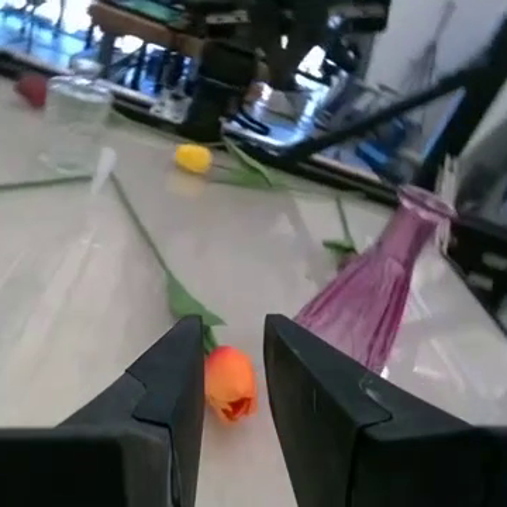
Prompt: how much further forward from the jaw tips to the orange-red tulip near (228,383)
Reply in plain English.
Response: 4.7 inches from the fingertips.

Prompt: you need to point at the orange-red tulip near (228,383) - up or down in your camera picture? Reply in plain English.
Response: Direction: down.

